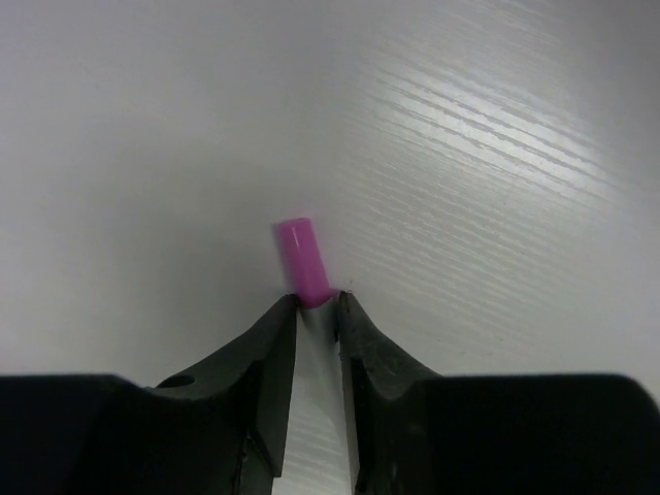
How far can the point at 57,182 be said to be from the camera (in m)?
0.143

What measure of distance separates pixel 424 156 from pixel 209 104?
0.075 m

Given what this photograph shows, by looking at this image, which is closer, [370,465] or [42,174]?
[370,465]

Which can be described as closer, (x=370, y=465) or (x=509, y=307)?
(x=370, y=465)

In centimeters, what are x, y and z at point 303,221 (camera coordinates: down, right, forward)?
(-1.0, -1.0, 14.2)

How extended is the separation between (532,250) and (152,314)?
0.141m

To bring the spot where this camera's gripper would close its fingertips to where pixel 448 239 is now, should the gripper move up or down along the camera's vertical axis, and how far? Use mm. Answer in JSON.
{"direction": "up", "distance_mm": 23}

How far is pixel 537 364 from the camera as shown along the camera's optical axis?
153 mm

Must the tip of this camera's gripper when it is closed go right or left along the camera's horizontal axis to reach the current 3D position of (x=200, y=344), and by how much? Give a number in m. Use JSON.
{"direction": "left", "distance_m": 0.044}

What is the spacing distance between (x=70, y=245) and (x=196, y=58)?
0.266 feet

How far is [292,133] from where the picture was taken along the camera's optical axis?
0.139 m

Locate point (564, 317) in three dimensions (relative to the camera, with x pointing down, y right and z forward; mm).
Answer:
(25, 86, 150)

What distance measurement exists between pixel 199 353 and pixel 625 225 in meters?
0.162

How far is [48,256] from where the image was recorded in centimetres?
14.8

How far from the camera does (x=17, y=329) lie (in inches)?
6.03

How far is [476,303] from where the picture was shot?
14.9 cm

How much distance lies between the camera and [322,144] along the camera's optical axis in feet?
0.459

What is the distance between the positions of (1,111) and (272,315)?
0.119m

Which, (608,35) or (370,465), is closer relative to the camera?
(370,465)

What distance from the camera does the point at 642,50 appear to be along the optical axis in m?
0.133

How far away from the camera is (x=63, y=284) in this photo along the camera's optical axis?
150 millimetres

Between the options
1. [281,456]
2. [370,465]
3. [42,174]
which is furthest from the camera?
[42,174]

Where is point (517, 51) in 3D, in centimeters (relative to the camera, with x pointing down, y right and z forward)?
(-6.6, 6.1, 13.4)

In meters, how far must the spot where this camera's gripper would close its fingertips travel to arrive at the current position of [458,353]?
0.056

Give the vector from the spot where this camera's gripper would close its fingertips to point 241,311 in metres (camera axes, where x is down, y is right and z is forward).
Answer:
(0.003, -0.028, 0.000)

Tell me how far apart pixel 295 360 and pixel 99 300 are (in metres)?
0.076

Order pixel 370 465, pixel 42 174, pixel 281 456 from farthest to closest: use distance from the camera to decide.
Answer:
pixel 42 174, pixel 281 456, pixel 370 465
